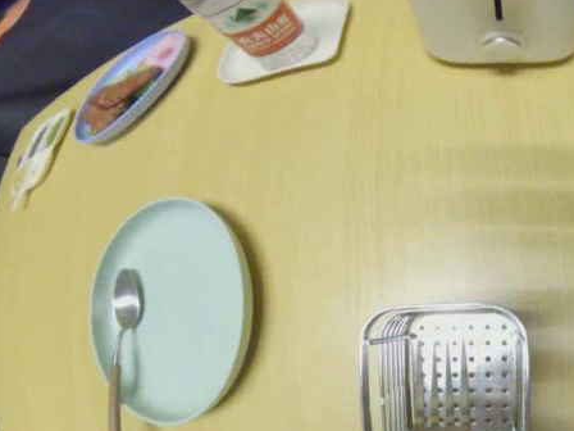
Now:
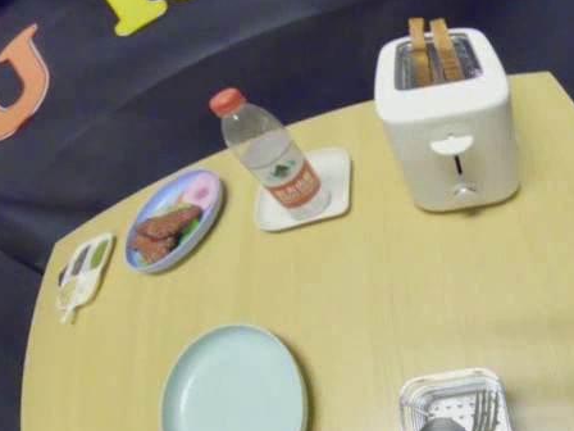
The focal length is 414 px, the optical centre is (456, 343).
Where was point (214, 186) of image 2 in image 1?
[180, 44]
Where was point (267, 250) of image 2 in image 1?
[226, 106]
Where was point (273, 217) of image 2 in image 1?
[240, 68]
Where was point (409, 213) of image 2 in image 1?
[418, 63]
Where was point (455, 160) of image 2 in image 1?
[494, 1]
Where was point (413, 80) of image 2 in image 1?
out of view
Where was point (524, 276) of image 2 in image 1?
[567, 156]
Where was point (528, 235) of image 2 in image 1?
out of view
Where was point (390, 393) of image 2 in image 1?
[361, 285]
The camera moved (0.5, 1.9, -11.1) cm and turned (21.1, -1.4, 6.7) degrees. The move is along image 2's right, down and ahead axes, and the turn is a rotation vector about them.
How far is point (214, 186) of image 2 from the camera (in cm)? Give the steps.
Same point in image 1: (180, 44)
Lens distortion: too large to triangulate
Depth by eye ≈ 51.5 cm
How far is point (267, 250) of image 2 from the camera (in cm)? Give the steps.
Same point in image 1: (226, 106)
Lens distortion: too large to triangulate
Depth by eye ≈ 48.1 cm
